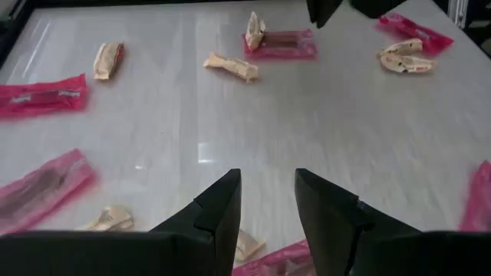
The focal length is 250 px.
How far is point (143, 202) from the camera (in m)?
0.25
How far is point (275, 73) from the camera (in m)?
0.35
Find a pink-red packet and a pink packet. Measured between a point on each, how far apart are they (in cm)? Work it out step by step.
Pink-red packet: at (285, 45), depth: about 38.6 cm
Pink packet: at (33, 195), depth: about 24.7 cm
Offset in the image plane: about 34.1 cm
Depth offset = 38.6 - 24.7 = 13.9 cm
Straight-line distance = sqrt(offset in the image plane^2 + depth offset^2) = sqrt(34.1^2 + 13.9^2) = 36.8 cm
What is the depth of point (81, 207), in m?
0.25
